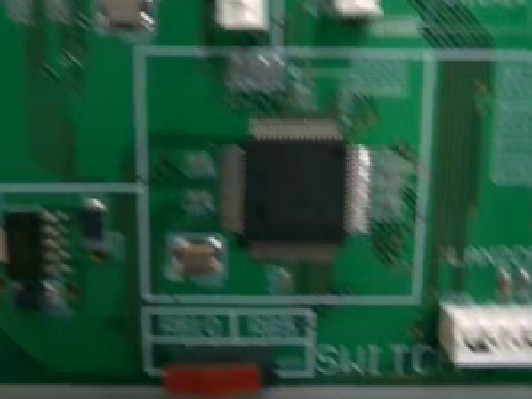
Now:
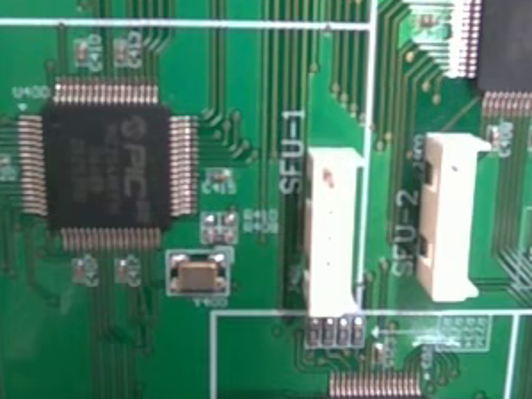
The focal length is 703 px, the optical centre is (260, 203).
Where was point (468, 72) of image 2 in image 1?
out of view
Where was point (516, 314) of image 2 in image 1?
[431, 58]
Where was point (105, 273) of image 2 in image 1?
[39, 10]
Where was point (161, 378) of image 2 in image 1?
[92, 118]
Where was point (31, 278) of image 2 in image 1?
out of view
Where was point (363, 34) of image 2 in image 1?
out of view
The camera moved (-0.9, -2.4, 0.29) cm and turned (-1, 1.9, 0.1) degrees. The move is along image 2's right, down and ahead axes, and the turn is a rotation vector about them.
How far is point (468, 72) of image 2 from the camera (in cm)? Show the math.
Same point in image 1: out of view, so can't triangulate
Depth by eye ~ 5.5 cm
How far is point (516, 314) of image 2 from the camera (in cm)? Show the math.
Same point in image 1: (431, 58)
Lens distortion: small
Without the rotation = (431, 58) rotated by (1, -1.9, -0.1) degrees = (407, 46)
Disparity in y = 46 - 314 = -268 px
Pixels from centre = 46 - 203 = -157 px
Depth = (focal length * move down - pixels from centre * move ahead) / disparity = (703 * (-2.4) - (-157) * 0.29) / (-268) = (-1687.2 - (-45.53)) / (-268) = -1641.67 / (-268) = 6.1 cm
